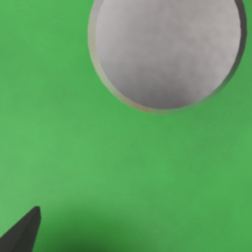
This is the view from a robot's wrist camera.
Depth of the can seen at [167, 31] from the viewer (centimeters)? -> 16.7
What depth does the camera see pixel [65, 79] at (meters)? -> 0.290
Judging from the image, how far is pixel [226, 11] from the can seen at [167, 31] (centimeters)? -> 2.7
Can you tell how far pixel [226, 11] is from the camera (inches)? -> 6.4
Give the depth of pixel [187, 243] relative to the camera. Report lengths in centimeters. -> 34.1
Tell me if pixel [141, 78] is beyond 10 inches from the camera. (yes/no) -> no
